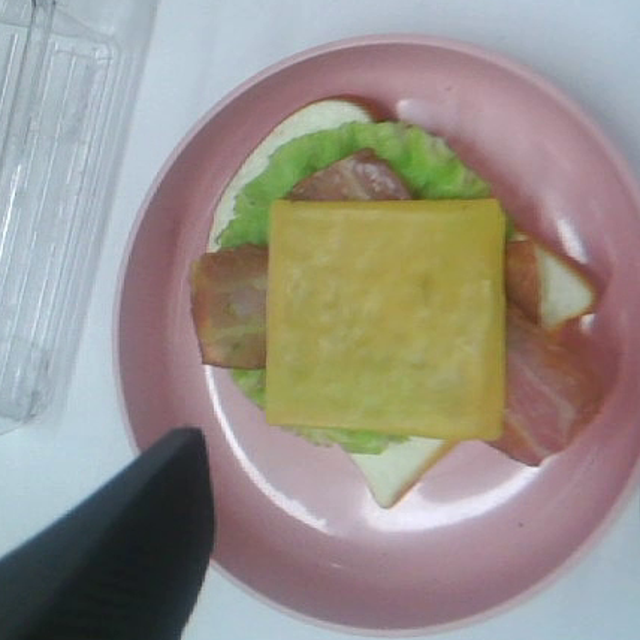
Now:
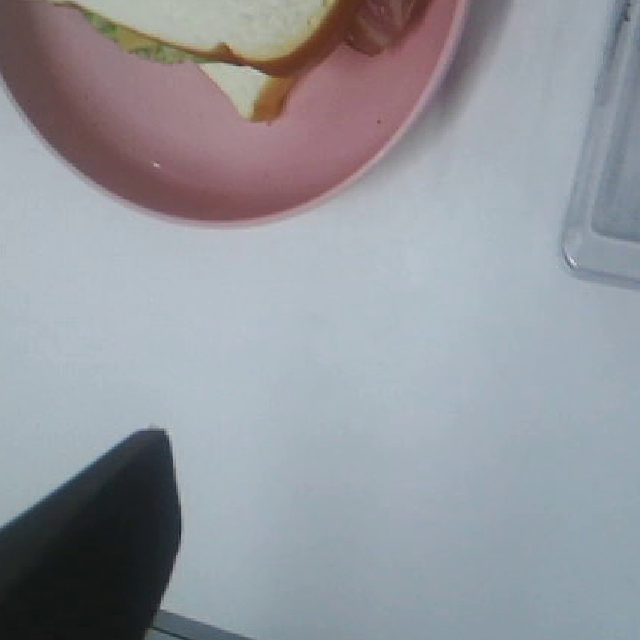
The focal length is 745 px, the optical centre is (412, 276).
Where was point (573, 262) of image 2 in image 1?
out of view
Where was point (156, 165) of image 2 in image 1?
[267, 521]
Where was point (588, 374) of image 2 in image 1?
out of view
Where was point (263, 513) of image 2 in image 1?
out of view
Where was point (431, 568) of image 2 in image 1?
out of view
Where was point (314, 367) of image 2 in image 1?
out of view
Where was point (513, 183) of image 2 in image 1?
out of view
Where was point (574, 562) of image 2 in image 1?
out of view
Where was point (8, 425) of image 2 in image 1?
out of view
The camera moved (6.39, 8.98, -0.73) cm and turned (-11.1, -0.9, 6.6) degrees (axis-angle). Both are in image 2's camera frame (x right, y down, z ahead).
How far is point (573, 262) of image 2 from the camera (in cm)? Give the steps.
In image 1: out of view, so can't triangulate
Depth ≈ 28.9 cm
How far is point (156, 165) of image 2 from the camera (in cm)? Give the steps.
In image 1: (267, 521)
Lens distortion: small
With the camera's turn undone = (267, 521) rotated by (11.1, 0.9, -6.6) degrees = (305, 382)
Shift in y = 382 - 165 = 217 px
Pixels from centre = 382 - 276 = 106 px
Depth = (focal length × move down - pixels from centre × move ahead) / shift = (745 × 8.98 - 106 × (-0.73)) / 217 = (6690.1 - (-77.38)) / 217 = 6767.48 / 217 = 31.2 cm
